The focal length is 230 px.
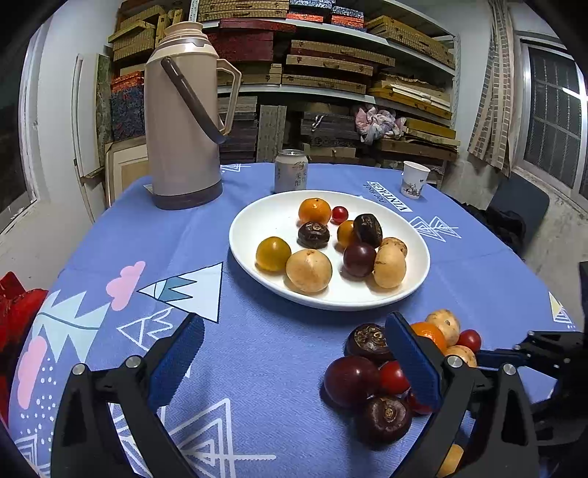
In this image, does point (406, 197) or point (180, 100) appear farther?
point (406, 197)

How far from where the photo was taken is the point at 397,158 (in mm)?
1328

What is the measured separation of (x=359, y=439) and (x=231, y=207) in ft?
1.284

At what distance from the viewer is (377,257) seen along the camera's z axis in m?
0.224

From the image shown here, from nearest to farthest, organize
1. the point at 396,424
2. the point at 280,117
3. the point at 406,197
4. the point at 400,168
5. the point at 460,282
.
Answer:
the point at 396,424 → the point at 460,282 → the point at 406,197 → the point at 280,117 → the point at 400,168

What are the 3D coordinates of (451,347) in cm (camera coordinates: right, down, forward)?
(14.0, 8.7, 15.3)

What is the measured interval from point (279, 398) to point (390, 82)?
5.570 ft

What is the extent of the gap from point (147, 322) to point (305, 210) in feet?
0.802

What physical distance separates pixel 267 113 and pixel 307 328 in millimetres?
1333

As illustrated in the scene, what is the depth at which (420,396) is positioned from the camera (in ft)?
0.212

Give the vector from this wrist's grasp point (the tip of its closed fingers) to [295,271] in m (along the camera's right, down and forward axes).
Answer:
(0.001, -0.014, 0.083)

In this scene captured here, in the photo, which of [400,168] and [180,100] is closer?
[180,100]

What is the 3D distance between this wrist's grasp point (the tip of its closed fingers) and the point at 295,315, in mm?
88

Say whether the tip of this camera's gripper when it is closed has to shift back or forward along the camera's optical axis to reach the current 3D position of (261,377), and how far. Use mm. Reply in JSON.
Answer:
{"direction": "forward", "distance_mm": 28}

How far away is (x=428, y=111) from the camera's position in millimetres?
1155

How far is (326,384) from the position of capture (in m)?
0.139

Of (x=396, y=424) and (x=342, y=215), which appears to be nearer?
(x=396, y=424)

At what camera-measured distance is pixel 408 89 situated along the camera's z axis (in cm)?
108.1

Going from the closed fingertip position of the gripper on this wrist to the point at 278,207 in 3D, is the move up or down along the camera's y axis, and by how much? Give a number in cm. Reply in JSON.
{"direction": "up", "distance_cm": 10.3}

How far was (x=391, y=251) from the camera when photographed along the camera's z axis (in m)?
0.222

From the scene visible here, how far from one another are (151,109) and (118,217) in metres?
0.217

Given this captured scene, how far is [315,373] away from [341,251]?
0.167m

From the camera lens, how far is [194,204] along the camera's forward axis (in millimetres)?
395

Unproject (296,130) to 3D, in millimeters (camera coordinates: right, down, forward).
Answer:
(12, -798, 1359)

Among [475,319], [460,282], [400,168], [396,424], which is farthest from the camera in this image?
[400,168]

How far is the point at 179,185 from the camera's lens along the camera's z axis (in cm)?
36.7

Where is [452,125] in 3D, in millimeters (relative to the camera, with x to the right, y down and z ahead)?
(1254, -992, 1271)
